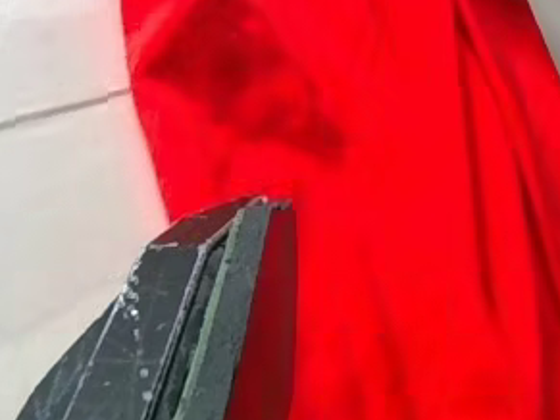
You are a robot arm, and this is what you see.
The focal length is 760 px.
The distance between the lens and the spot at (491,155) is 0.22 m.
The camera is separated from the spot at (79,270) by 0.16 m.
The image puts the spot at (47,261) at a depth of 0.16 m.
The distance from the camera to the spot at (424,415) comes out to 0.18 m.
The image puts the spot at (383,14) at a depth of 0.23 m.
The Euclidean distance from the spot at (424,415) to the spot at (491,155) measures 0.08 m.
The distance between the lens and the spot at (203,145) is 0.18 m.
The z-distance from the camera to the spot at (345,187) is 0.20 m.
